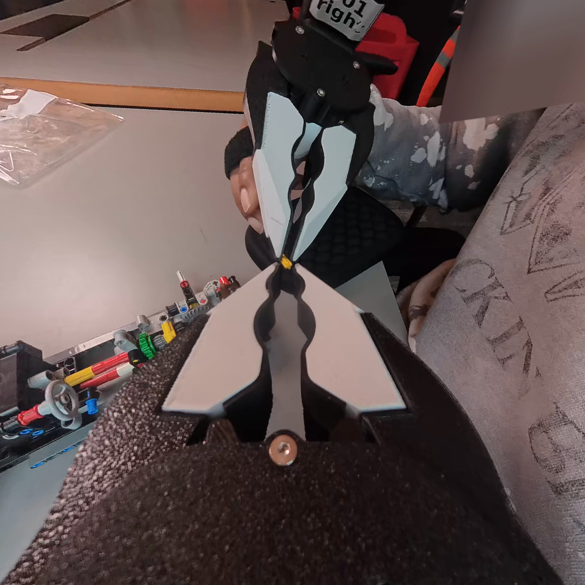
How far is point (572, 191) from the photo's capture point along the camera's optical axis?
150mm

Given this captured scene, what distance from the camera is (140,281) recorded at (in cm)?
24.5

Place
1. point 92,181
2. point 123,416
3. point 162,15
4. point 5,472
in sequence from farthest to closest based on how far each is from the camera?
point 162,15 → point 92,181 → point 5,472 → point 123,416

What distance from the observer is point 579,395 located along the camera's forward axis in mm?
117

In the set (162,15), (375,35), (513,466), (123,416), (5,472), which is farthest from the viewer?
(162,15)

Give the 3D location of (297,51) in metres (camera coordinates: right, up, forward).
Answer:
(0.003, 0.154, 0.157)

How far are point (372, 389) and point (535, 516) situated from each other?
140mm

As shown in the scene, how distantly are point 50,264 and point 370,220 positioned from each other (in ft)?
1.128

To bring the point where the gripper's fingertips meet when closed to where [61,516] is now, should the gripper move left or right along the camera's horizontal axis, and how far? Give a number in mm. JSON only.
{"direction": "left", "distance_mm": 43}

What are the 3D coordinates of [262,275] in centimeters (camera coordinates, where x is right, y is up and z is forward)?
(-1.5, 0.8, 12.0)

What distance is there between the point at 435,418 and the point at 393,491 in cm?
2.4

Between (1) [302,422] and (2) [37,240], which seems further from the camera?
(2) [37,240]

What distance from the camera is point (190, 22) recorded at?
0.750m

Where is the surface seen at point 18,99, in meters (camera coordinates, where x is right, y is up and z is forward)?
(-0.454, 0.320, 0.406)

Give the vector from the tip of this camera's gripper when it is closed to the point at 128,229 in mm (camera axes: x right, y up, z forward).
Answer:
(-190, 58, 131)

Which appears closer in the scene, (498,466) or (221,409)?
(221,409)

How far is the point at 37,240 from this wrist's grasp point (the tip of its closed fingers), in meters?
0.300

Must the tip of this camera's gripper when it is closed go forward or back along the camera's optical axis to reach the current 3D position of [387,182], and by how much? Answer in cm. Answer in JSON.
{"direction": "forward", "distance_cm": 15.5}

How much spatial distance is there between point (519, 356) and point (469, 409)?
0.046m

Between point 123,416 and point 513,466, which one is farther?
point 513,466

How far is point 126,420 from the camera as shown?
0.198 ft

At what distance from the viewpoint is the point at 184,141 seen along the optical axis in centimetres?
40.6

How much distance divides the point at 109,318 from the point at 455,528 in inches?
10.34

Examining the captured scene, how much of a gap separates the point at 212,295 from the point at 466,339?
0.200 m

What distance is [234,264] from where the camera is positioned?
26.5 centimetres

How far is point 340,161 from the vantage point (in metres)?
0.162

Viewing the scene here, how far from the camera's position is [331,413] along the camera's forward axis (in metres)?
0.071
